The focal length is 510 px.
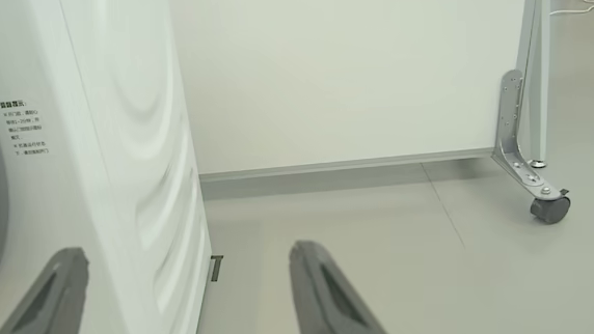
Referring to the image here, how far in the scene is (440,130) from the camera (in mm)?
1127

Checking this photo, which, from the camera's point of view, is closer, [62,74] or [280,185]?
[62,74]

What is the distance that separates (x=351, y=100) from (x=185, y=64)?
0.339m

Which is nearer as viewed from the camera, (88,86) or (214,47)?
(88,86)

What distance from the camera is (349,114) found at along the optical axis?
1.098m

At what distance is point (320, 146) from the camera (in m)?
1.124

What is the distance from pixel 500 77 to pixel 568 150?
0.303 metres

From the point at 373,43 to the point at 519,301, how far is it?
20.21 inches

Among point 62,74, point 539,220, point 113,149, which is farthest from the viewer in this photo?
point 539,220

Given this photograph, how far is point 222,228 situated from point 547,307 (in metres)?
0.569

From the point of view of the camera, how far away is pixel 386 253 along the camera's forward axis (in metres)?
0.965

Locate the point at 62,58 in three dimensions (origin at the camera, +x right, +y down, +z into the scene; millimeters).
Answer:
(-178, -84, 372)

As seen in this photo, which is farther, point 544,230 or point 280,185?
point 280,185

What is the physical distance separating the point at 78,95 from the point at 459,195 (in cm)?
89.0

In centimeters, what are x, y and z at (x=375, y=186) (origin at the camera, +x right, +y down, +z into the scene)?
(16.4, 4.3, 119.4)

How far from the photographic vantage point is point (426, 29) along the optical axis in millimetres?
1033

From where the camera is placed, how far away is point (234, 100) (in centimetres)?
106.2

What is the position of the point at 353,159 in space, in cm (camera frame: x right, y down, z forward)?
(11.3, -1.6, 114.3)

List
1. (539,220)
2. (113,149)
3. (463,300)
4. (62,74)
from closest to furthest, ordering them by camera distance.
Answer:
(62,74), (113,149), (463,300), (539,220)

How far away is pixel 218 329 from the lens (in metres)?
0.793

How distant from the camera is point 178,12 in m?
0.970

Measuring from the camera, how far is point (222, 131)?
1090mm

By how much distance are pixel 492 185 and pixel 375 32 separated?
0.404 metres
